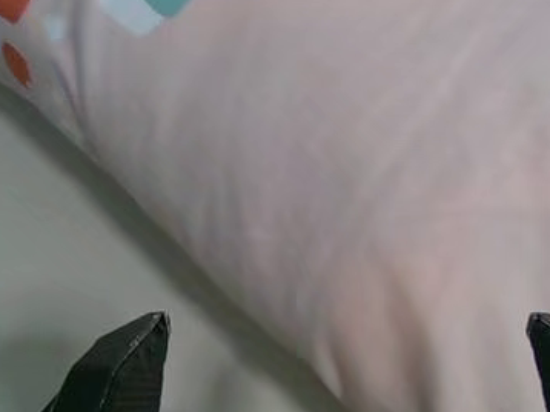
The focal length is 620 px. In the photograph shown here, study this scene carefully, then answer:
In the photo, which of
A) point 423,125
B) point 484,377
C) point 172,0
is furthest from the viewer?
point 172,0

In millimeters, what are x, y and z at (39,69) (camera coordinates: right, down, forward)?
(-113, -64, 305)

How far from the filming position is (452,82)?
9.17 inches

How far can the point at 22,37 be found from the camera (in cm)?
30.8

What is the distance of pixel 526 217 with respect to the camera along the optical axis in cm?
20.8

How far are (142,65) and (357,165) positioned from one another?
0.108 m

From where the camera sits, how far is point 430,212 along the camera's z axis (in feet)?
0.695

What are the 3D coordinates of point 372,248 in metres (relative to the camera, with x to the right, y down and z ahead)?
(0.033, 0.015, 0.214)

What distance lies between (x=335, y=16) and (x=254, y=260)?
10.3 centimetres

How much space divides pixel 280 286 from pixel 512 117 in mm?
105

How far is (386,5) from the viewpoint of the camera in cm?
25.3

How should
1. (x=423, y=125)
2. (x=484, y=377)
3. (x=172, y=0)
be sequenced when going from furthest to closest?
(x=172, y=0)
(x=423, y=125)
(x=484, y=377)

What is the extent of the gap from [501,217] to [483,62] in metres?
0.065

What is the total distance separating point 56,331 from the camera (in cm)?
34.4

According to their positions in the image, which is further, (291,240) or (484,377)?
(291,240)

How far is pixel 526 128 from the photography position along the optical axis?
0.222 metres

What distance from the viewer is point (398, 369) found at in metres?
0.206

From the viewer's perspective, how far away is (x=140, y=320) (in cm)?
10.6

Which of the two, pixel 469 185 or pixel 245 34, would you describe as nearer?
pixel 469 185

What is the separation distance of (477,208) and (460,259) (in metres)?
0.019

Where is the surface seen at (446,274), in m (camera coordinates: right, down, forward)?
(0.056, 0.023, 0.204)

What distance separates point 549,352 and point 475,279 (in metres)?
0.099
